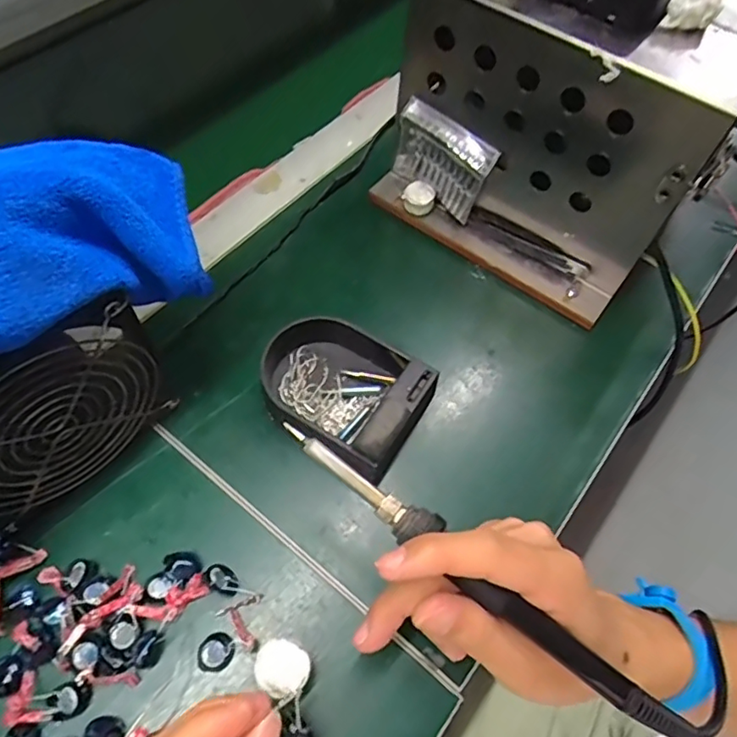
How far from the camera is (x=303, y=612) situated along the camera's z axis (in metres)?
0.308

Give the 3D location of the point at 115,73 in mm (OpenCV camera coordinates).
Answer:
(-497, -580, 1124)

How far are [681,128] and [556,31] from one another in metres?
0.085

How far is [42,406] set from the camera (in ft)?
0.902

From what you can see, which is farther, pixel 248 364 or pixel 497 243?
pixel 497 243

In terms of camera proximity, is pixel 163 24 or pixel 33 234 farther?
pixel 163 24

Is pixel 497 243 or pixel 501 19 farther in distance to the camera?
pixel 497 243

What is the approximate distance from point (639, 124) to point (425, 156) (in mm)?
149

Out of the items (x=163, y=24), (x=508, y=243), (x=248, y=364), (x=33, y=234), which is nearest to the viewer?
(x=33, y=234)

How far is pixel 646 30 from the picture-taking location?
315 millimetres

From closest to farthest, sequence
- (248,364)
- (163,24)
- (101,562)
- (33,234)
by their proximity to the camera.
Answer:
(33,234)
(101,562)
(248,364)
(163,24)

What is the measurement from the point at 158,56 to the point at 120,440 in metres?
1.049

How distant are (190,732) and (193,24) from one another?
118.6cm

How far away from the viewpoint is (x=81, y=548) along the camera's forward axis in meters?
0.318

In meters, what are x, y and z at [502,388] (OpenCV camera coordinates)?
(0.090, 0.013, 0.385)

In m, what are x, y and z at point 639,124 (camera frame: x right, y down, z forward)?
(0.150, -0.135, 0.317)

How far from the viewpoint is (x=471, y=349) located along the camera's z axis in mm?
395

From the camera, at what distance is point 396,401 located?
1.102 ft

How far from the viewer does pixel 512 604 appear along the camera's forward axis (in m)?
0.239

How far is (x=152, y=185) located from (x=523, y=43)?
21.8 centimetres

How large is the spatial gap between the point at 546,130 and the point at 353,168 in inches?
6.59

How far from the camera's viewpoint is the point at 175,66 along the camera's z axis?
1128 mm

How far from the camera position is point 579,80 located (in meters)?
0.318
